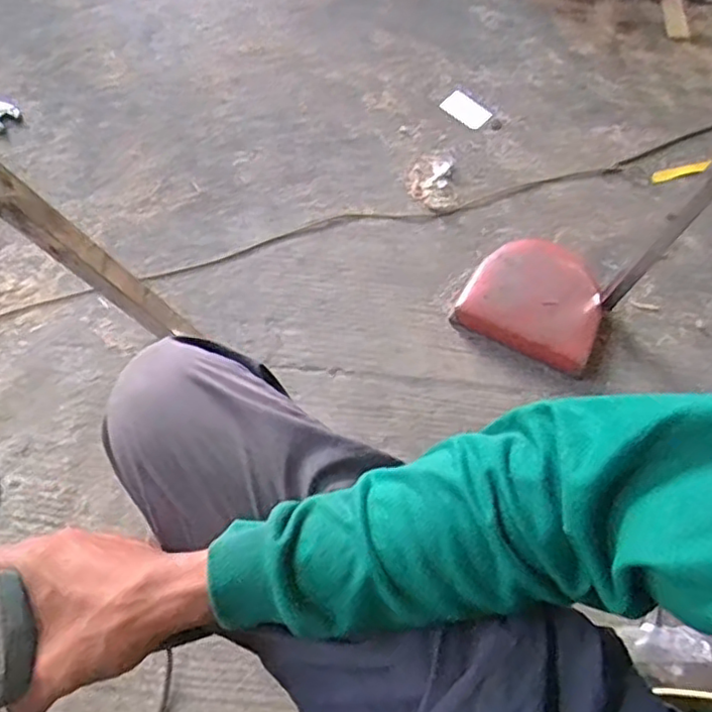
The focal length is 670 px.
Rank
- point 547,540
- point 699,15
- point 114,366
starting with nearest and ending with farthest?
point 547,540
point 114,366
point 699,15

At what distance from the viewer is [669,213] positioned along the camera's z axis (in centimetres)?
133.9

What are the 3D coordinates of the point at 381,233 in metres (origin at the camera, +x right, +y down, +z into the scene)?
(0.049, -0.234, 1.272)

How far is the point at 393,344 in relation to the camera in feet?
3.838

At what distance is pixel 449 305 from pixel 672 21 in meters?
1.080

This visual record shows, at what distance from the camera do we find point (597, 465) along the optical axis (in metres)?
0.326

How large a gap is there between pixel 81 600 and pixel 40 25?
1.551m

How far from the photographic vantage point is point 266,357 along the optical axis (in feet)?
3.740

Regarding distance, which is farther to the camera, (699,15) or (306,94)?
(699,15)

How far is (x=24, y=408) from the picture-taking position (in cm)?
109.3

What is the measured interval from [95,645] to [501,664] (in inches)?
8.96

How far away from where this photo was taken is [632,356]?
1.209 meters

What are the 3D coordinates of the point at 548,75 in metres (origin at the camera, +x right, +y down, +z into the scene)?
(0.450, -0.658, 1.560)

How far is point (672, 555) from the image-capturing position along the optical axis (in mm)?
291

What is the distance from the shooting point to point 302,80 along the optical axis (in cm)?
144.1

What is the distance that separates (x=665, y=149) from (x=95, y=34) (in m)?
1.294

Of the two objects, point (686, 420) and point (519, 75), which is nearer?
point (686, 420)

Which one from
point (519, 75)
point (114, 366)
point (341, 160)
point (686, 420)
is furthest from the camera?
point (519, 75)

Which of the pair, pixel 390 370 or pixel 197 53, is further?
pixel 197 53

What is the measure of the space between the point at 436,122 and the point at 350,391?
2.192 feet

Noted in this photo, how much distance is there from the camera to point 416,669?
0.400 m

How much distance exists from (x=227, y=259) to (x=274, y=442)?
854 millimetres

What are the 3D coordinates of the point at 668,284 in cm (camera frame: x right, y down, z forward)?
(59.5, -13.5, 126.9)
